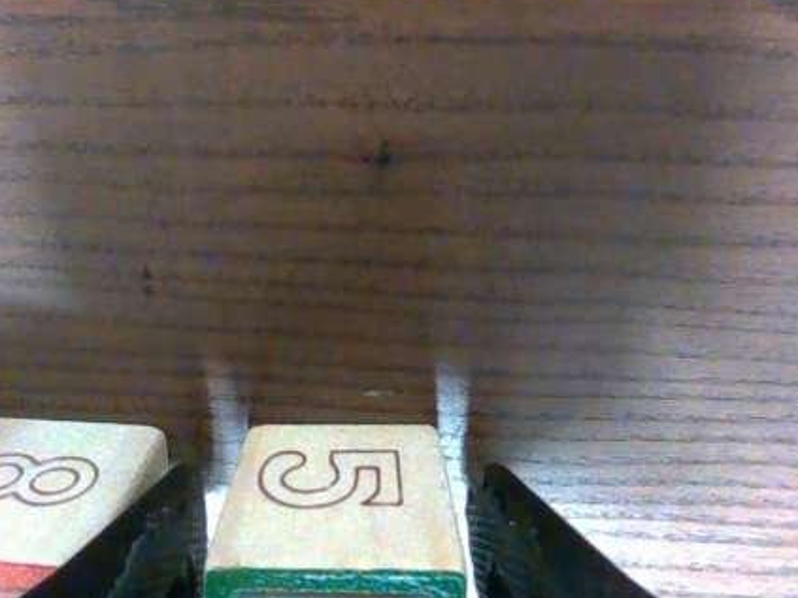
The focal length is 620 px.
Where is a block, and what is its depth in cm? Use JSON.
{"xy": [334, 546], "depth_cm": 7.1}
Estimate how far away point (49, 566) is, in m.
0.070
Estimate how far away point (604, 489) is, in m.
0.099
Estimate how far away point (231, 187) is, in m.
0.085
